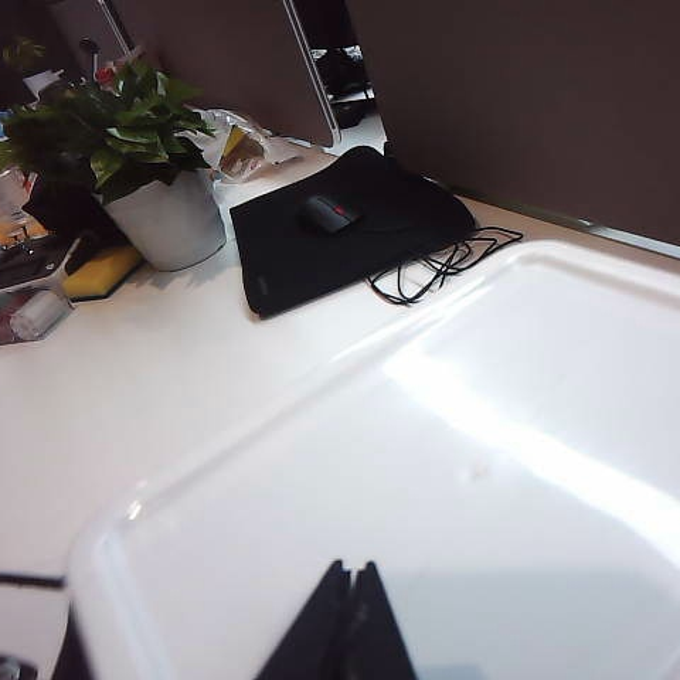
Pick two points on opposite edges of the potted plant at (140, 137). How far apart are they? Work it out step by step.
Real size ≈ 17.6 cm
Edges: (102, 200), (176, 81)
Apparent size = sqrt((176 - 102)^2 + (200 - 81)^2) = 140 px
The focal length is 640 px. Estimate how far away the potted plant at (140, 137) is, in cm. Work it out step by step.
Depth = focal length * real size / apparent size = 640 * 17.6 / 140 = 80.5 cm
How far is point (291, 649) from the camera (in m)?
0.080
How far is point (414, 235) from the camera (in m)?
0.767
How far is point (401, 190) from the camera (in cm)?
87.2
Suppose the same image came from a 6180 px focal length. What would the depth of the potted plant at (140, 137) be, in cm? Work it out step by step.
Depth = focal length * real size / apparent size = 6180 * 17.6 / 140 = 776.9 cm
